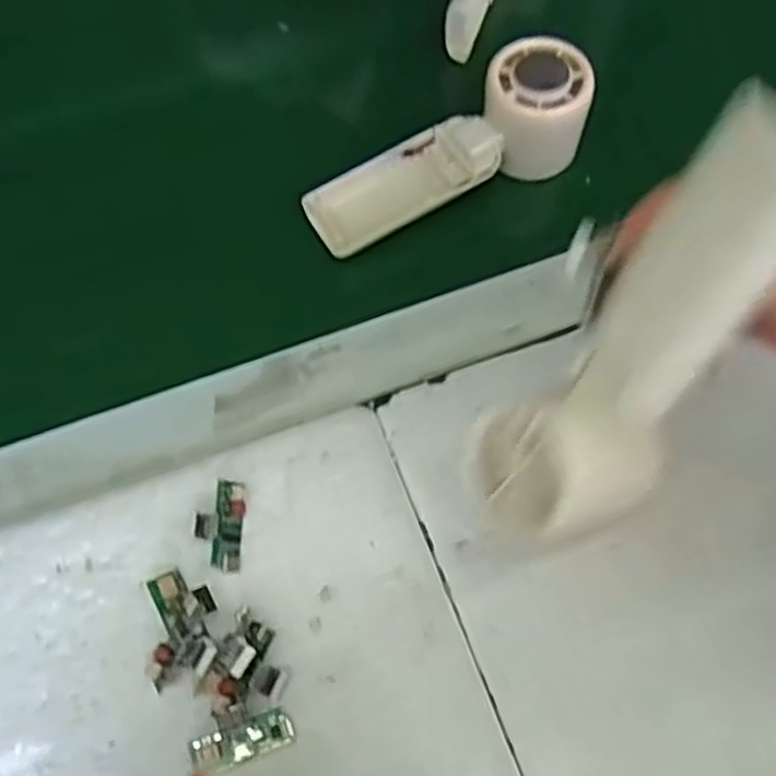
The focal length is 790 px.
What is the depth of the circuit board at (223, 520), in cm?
34.6
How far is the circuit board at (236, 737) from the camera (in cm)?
31.2
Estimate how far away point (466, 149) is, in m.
0.406
